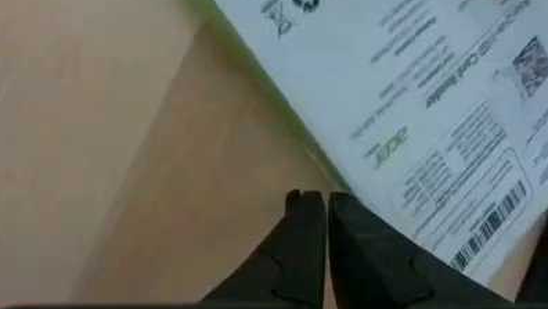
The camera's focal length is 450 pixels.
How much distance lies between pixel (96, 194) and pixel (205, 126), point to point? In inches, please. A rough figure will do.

Approximately 1in.

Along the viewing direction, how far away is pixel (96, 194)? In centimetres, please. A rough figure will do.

10cm.

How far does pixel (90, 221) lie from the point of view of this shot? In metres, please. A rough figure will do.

Roughly 0.10m.

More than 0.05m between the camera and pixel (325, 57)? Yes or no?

Yes

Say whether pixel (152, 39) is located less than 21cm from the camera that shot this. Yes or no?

Yes

